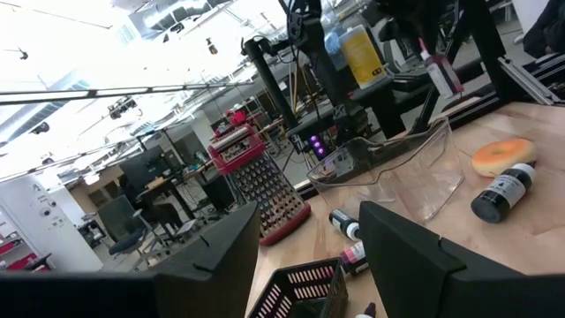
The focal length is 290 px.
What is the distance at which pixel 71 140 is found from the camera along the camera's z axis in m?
4.483

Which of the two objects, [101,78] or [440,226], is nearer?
[440,226]

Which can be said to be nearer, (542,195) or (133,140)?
(542,195)

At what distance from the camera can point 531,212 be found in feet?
1.104

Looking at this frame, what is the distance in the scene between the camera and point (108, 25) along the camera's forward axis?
142.60 inches

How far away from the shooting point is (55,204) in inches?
163.07

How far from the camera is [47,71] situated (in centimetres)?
361.8

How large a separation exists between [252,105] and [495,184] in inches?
181.28

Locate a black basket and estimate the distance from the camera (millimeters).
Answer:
(296, 287), 405 millimeters

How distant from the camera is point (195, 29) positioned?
15.227 ft

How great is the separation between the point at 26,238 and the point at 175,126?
2480 mm

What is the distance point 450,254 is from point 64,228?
17.286ft

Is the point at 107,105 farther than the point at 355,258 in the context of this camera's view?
Yes

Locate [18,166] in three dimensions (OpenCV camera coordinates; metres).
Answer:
(-3.928, 0.076, 4.180)

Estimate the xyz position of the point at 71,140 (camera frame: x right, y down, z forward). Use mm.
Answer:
(-3377, -325, 4489)

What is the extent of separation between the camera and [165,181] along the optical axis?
4.074 m

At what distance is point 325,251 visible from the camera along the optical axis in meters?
0.500

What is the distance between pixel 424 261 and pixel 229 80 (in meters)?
5.118
